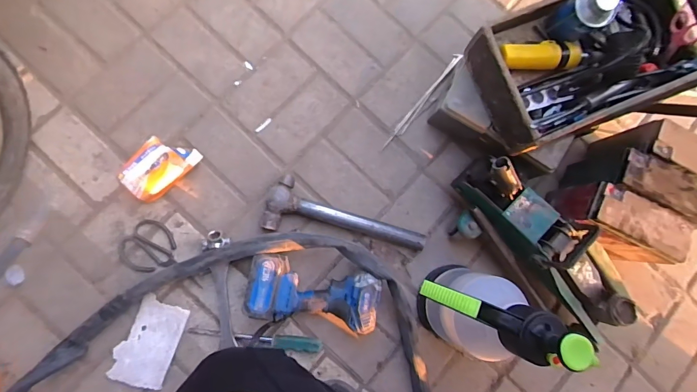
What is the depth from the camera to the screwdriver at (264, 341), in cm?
69.7
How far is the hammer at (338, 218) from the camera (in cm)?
74.6
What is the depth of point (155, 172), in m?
0.68
